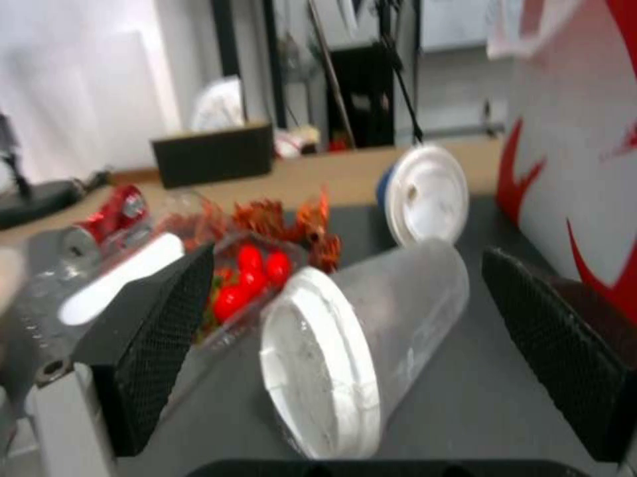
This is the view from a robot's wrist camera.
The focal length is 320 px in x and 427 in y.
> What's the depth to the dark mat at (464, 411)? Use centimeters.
The camera is 21.4 centimeters from the dark mat at (464, 411).
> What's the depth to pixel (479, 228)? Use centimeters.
The camera is 39.2 centimeters from pixel (479, 228).
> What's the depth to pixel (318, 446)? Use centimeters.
The camera is 18.0 centimeters from pixel (318, 446).
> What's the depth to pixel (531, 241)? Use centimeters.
The camera is 35.0 centimeters from pixel (531, 241).
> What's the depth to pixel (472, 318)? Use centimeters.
The camera is 27.9 centimeters from pixel (472, 318).
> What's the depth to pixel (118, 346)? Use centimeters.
The camera is 6.8 centimeters from pixel (118, 346).
